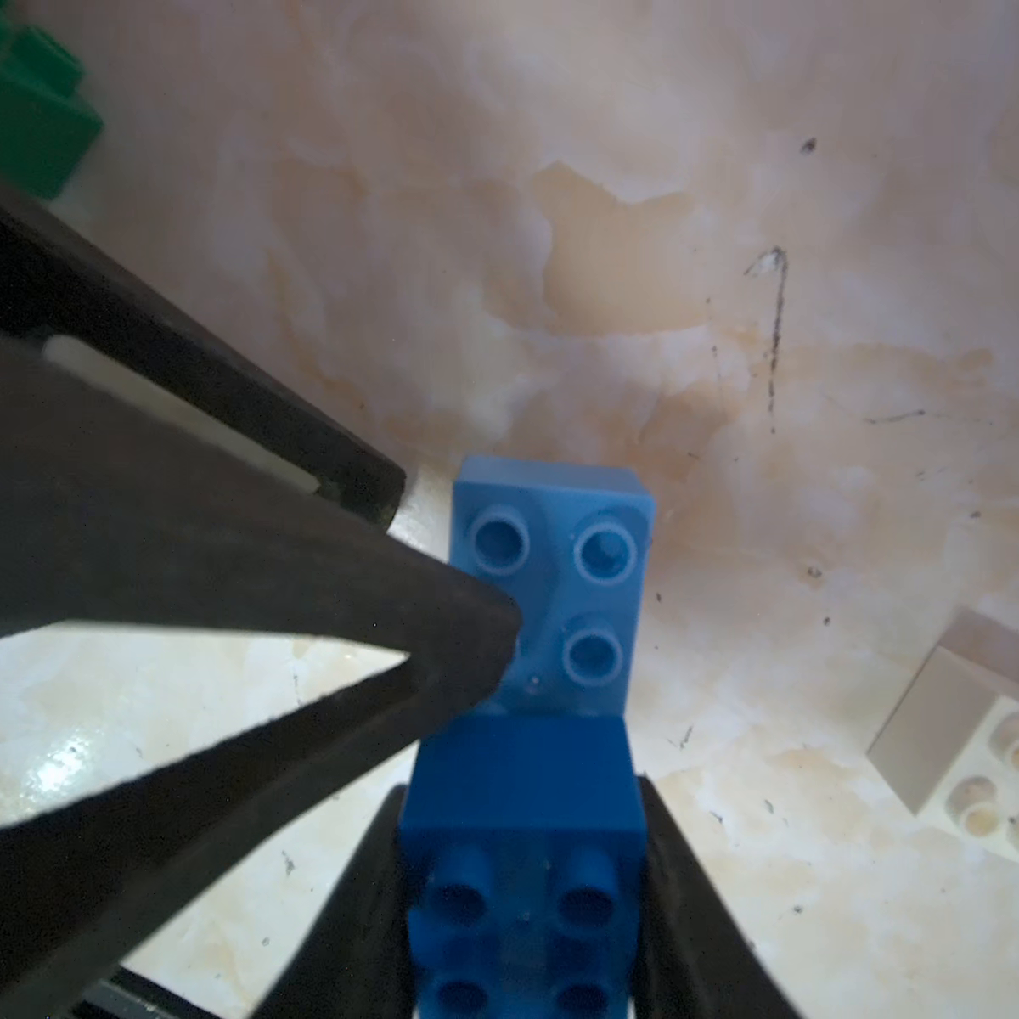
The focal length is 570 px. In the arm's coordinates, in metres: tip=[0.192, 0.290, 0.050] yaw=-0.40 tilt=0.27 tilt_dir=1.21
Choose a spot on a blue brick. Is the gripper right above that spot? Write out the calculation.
Blue brick: at (552, 525)
Where the gripper would land: (529, 821)
Offset right in the image ≈ 0.003 m
Offset up in the image ≈ 0.047 m
Image right, in the arm's axes = (cos(yaw), sin(yaw)) = (cos(-0.40), sin(-0.40)) = (0.921, -0.389)
Image up, in the arm's axes = (-sin(yaw), cos(yaw)) = (0.389, 0.921)
Move = offset right × image right + offset up × image up = 0.003 × (0.921, -0.389) + 0.047 × (0.389, 0.921) = (0.021, 0.042) m
New position = tip + move = (0.192, 0.290) + (0.021, 0.042) = (0.213, 0.332) m
Distance to move = √(0.021² + 0.042²) = 0.047 m
Lined up (within 0.02 m)? 0.047 ≥ 0.02, so no
